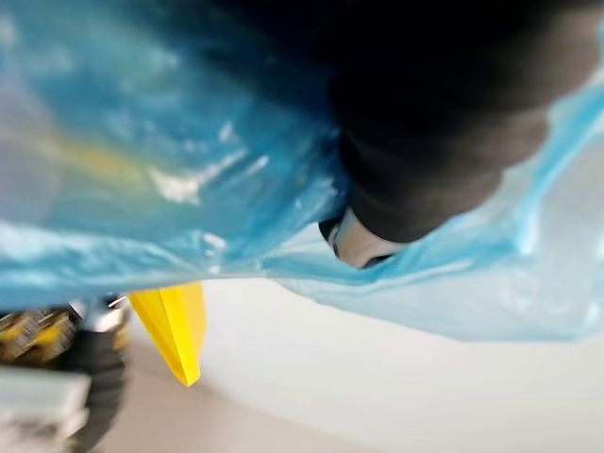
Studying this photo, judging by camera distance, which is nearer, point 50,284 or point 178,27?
point 178,27

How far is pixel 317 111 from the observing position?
0.084 m

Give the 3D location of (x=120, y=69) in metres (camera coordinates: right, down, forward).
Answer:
(-0.046, -0.040, 0.068)

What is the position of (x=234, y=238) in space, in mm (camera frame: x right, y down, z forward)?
(-29, 1, 111)

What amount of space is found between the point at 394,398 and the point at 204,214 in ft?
2.403

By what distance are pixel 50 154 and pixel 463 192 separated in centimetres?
10.4

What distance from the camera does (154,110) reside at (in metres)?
0.076

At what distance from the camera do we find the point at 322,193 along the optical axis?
0.096m

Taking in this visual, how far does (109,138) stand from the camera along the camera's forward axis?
0.073 metres

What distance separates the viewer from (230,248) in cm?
11.3

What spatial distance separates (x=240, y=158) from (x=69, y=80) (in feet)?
0.140

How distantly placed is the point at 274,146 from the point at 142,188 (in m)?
0.040

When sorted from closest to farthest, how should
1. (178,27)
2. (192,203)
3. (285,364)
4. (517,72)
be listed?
(517,72) < (178,27) < (192,203) < (285,364)

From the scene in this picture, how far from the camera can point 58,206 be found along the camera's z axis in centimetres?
7.8

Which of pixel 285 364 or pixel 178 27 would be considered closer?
pixel 178 27

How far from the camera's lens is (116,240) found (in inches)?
3.60

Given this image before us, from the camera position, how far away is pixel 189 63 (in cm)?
7.4

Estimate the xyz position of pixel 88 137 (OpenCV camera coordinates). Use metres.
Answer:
(-0.055, -0.025, 0.071)

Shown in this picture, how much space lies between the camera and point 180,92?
0.252ft

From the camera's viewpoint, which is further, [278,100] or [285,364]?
[285,364]

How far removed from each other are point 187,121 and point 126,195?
0.027 metres

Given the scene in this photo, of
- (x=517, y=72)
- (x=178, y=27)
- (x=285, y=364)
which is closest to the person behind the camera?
(x=517, y=72)
